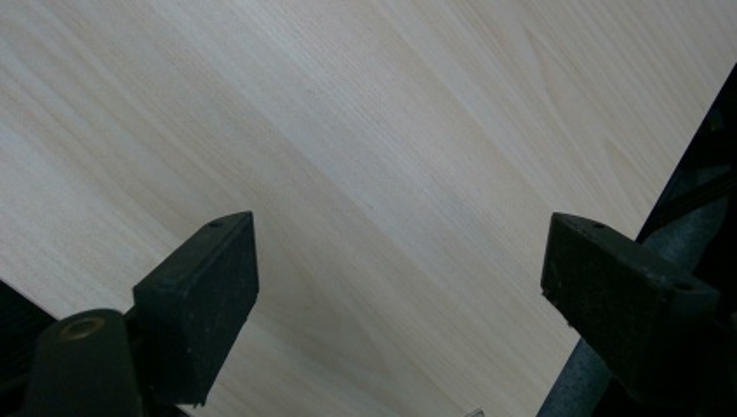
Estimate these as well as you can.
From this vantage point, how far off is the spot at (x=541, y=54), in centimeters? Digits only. 21
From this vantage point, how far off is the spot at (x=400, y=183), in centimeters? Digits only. 17
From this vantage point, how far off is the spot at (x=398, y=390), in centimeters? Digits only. 17
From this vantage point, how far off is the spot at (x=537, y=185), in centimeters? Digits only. 20
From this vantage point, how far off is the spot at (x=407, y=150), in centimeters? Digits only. 18
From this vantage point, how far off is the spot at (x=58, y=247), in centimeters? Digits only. 13
